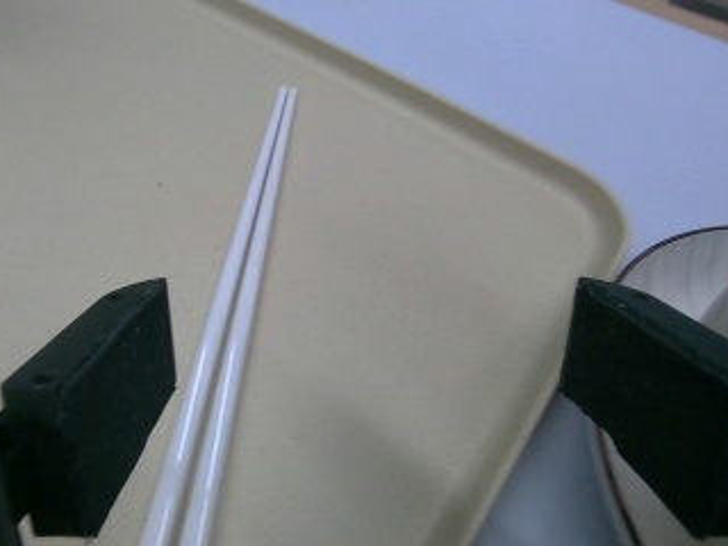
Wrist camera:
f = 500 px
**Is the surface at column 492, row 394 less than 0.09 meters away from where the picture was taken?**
No

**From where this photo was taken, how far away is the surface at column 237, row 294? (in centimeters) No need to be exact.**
Roughly 17 centimeters from the viewpoint.

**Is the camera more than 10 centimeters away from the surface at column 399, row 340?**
Yes

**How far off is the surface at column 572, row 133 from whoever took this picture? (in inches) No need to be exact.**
Depth: 10 inches.

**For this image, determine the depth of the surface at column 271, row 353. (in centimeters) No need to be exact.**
That's 16 centimeters.

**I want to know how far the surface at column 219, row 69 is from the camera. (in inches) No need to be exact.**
The depth is 10 inches.

